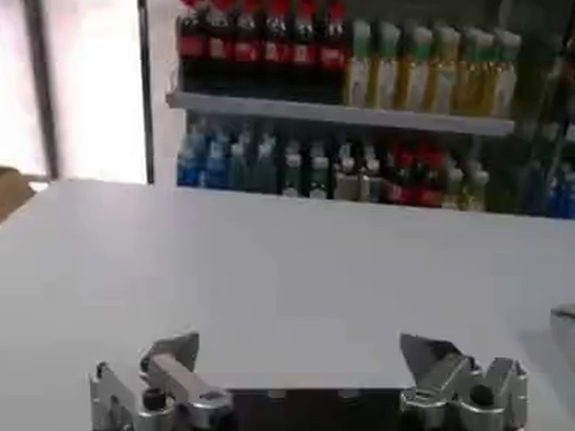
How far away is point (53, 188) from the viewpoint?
1.786 feet

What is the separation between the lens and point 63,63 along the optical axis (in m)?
1.917

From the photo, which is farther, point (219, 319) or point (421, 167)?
point (421, 167)

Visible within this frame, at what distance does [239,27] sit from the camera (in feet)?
4.010

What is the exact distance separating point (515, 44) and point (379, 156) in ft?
1.430

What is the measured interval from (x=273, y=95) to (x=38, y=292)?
0.978 metres

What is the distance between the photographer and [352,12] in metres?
1.498

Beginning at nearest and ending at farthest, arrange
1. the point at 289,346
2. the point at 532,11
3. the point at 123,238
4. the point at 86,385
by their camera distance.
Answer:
1. the point at 86,385
2. the point at 289,346
3. the point at 123,238
4. the point at 532,11

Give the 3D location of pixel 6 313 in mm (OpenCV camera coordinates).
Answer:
(-202, 70, 348)

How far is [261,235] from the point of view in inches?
19.05

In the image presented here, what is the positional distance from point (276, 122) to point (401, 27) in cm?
44.4

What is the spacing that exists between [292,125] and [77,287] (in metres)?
1.207

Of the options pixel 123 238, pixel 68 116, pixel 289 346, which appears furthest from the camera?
pixel 68 116

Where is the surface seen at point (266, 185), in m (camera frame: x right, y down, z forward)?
(-0.059, -0.083, 1.374)

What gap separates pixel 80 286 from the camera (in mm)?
385

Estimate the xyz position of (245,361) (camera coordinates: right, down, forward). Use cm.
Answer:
(-2.8, 9.6, 32.4)

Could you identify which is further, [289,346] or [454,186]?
[454,186]

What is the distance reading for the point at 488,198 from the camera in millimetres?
1407

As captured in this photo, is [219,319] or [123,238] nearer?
[219,319]

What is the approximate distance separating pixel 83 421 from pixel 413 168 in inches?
46.74

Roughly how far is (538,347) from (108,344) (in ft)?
0.997

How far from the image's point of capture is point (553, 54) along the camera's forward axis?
112.2 centimetres

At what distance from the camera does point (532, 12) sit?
123.3 centimetres
